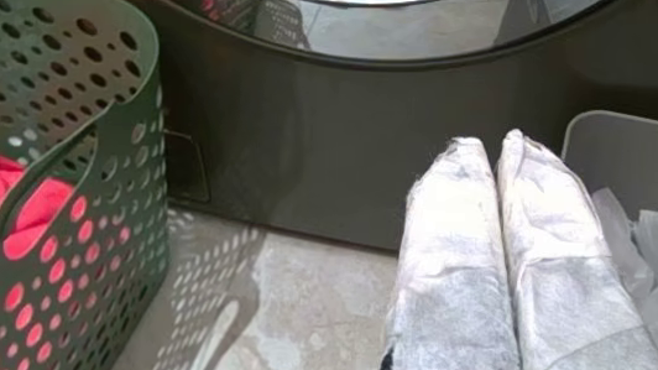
Operator: Quick one: the spot at pixel (260,256) or the spot at pixel (129,43), which is farther out from the camera? Reply in plain English.
Robot: Ranking the spot at pixel (129,43) and the spot at pixel (260,256) by depth, the farther comes out as the spot at pixel (260,256).
Operator: does the spot at pixel (354,321) sit further than 170 cm away from the lens
Robot: no
Operator: the depth at the spot at pixel (116,120)? Reply in plain English.
Robot: The spot at pixel (116,120) appears at a camera distance of 59.5 cm.
Operator: What's the depth of the spot at pixel (251,291) in this frame? Reply in plain English.
Robot: Measured from the camera, the spot at pixel (251,291) is 85.5 cm away.
Operator: How far is the spot at pixel (116,120) away from the spot at pixel (129,43)? Reply in plain English.
Robot: Going straight from the spot at pixel (116,120) to the spot at pixel (129,43) covers 12.0 cm.
Operator: What's the as-the-crow-flies distance from the spot at pixel (344,253) to the spot at pixel (177,229)? Reply in plain English.
Robot: A straight line from the spot at pixel (344,253) to the spot at pixel (177,229) would be 18.3 cm long.
Operator: In this image, is the spot at pixel (344,253) over 200 cm away from the camera?
Robot: no
Operator: distance camera the spot at pixel (177,229)
Reply in plain English.
Robot: In camera coordinates, the spot at pixel (177,229) has a depth of 90.3 cm.
